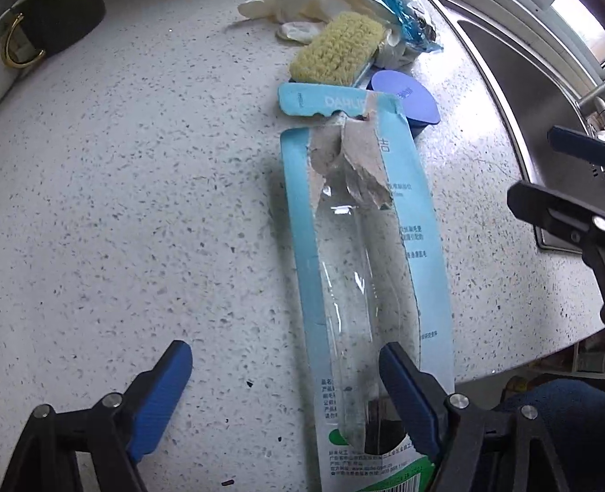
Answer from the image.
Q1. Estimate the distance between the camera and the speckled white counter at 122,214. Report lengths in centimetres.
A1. 11.9 centimeters

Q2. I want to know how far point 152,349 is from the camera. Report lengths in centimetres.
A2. 10.7 centimeters

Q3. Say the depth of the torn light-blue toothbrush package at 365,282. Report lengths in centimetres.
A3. 13.1 centimeters

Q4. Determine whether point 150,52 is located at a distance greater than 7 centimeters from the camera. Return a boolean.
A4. True

